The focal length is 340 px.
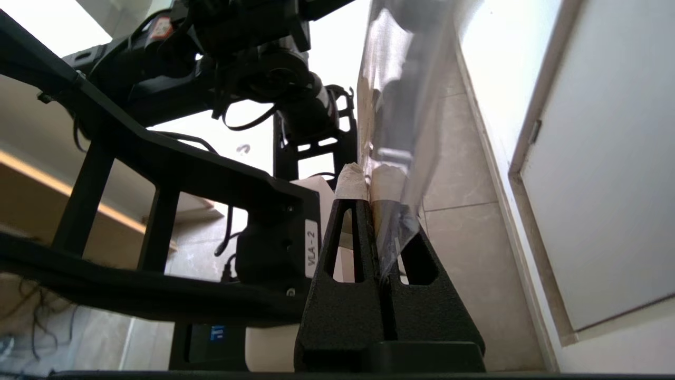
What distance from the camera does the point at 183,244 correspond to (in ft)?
5.62

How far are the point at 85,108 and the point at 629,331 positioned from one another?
80.9 cm

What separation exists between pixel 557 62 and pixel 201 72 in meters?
0.77

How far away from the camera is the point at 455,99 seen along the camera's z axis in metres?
1.69

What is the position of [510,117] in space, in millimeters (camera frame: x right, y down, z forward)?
(538, -233, 1105)

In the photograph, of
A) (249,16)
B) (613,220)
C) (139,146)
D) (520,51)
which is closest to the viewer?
(139,146)

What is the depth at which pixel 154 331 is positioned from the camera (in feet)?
4.97

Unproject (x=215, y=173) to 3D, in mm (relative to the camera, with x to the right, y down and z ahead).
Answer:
(-74, -10, 201)

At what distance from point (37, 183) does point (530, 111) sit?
1580 millimetres

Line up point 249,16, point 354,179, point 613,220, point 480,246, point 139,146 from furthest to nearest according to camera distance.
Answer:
point 480,246
point 613,220
point 249,16
point 139,146
point 354,179

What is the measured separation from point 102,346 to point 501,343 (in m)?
1.70

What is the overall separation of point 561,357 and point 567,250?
32.8cm

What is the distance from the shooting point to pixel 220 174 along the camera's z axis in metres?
0.20

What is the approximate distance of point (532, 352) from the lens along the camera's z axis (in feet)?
3.65

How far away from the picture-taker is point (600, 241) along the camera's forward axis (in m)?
0.72

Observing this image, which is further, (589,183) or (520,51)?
(520,51)

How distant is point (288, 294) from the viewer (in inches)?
8.24

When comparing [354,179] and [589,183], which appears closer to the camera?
[354,179]

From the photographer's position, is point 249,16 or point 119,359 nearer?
point 249,16

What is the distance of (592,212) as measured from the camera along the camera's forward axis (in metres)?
0.74

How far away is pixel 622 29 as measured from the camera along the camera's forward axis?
0.55 meters

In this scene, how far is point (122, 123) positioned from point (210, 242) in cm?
160.5

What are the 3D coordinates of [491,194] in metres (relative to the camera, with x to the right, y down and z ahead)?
(0.605, 0.015, 1.401)
